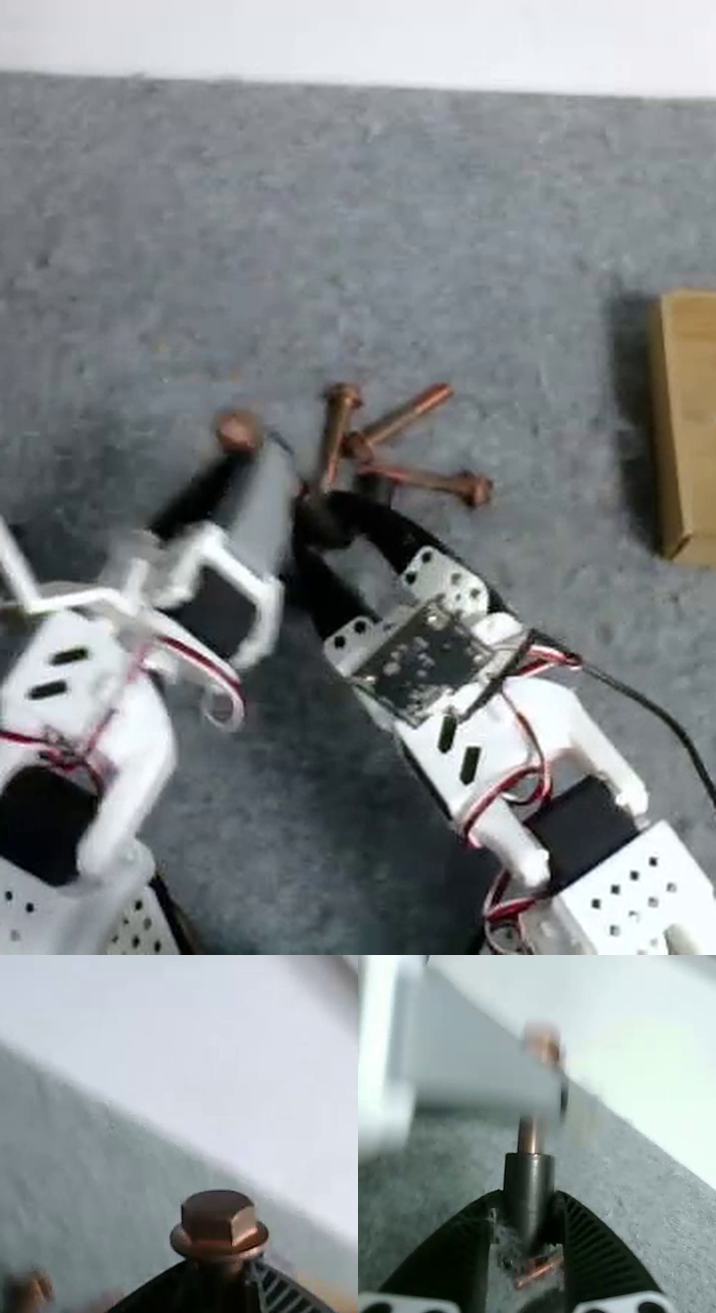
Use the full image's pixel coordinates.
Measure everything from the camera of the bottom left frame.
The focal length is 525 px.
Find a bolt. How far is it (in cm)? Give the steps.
Pixel: (218, 1224)
Edges: (181, 1213), (265, 1245)
Size in the image = sqrt((265 - 181)^2 + (1245 - 1213)^2) = 90 px
Real size ≈ 2.1 cm
Distance from the camera = focal length * real size / size in the image = 525 * 2.1 / 90 = 12.2 cm
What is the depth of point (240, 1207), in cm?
12.3
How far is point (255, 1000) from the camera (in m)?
0.48
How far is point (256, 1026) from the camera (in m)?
0.50
